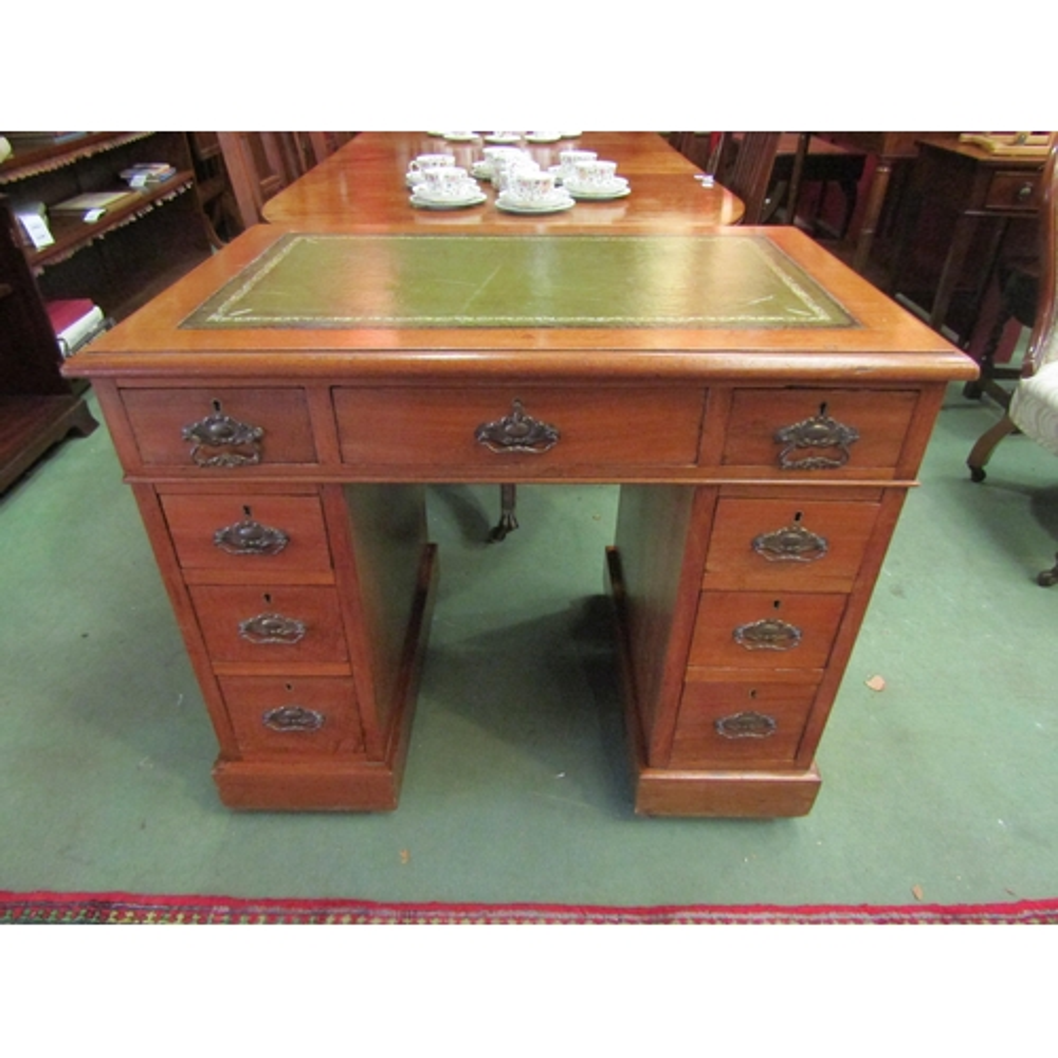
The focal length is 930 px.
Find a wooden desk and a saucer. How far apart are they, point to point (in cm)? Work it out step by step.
Wooden desk: pixel (542, 398), depth ~ 110.2 cm
Saucer: pixel (445, 202), depth ~ 168.2 cm
Gap in the image plane ~ 47.0 cm
Depth gap = 168.2 - 110.2 = 58.0 cm
Distance = sqrt(gap in the image plane**2 + depth gap**2) = sqrt(47.0**2 + 58.0**2) = 74.7 cm
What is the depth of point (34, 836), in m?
1.412
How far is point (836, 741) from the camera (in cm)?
157.0
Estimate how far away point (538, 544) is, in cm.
203.9
